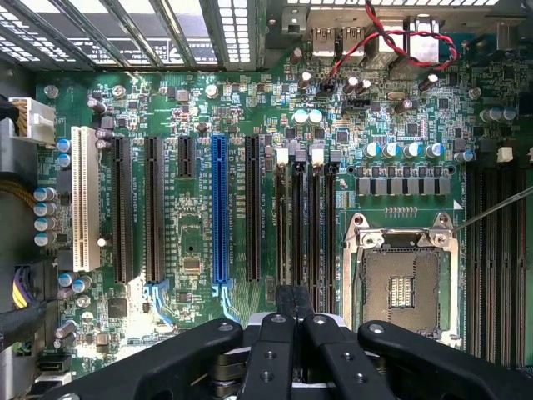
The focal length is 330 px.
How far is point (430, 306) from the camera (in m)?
0.215
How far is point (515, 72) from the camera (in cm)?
21.7
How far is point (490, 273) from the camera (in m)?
0.216
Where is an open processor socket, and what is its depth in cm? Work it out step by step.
Pixel: (403, 283)
Opposite edges: (342, 280), (458, 280)
Size in the image = 458 − 342 = 116 px
Actual size ≈ 7.8 cm
Depth = focal length × actual size / size in the image = 330 × 7.8 / 116 = 22.2 cm
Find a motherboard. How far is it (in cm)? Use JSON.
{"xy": [208, 125], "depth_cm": 21.1}
